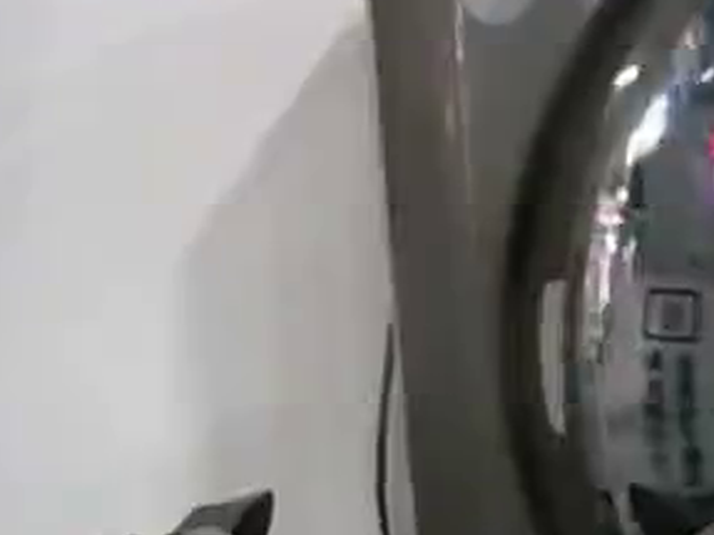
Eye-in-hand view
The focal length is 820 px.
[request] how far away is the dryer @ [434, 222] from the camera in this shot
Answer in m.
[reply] 0.457 meters.
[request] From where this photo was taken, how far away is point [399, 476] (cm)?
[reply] 129.2 centimeters.
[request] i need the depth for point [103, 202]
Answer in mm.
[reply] 1330 millimeters.
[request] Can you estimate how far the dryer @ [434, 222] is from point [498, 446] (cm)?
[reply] 13.0 centimeters.
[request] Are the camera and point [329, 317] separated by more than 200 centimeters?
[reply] No.
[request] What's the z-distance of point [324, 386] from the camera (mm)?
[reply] 1300 millimeters.
